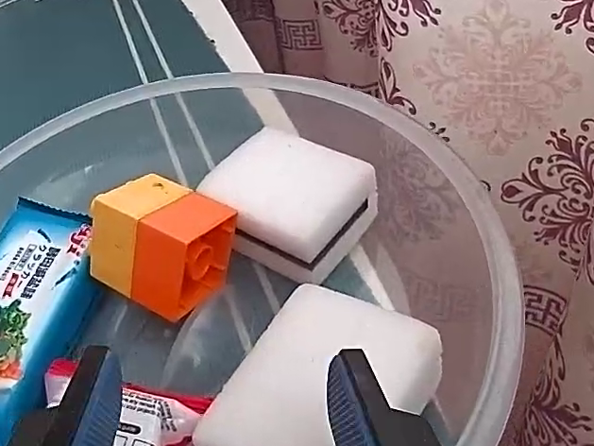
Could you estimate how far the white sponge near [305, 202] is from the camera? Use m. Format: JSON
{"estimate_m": 0.193}

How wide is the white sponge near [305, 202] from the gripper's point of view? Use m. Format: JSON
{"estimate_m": 0.057}

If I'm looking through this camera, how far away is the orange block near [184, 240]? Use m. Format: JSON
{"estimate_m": 0.175}

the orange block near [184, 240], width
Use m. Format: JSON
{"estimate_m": 0.031}

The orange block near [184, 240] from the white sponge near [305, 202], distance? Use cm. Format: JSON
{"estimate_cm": 4.5}

